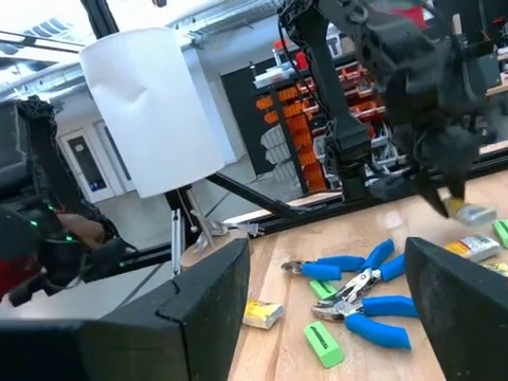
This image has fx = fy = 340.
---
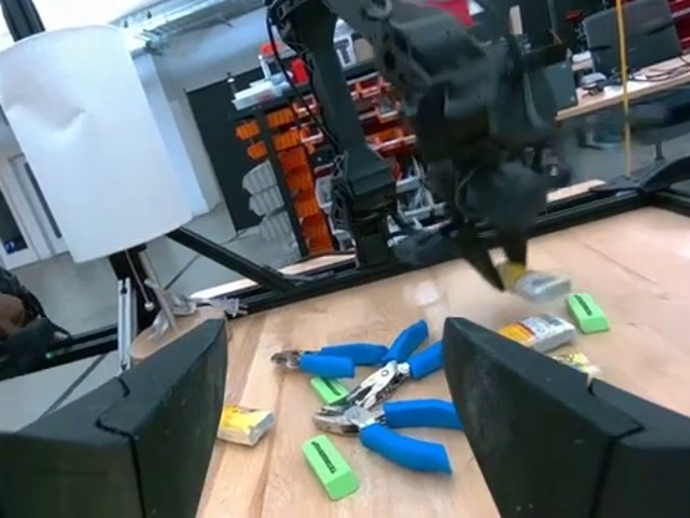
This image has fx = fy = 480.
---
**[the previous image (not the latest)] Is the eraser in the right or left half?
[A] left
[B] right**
B

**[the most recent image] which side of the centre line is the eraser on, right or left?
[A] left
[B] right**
B

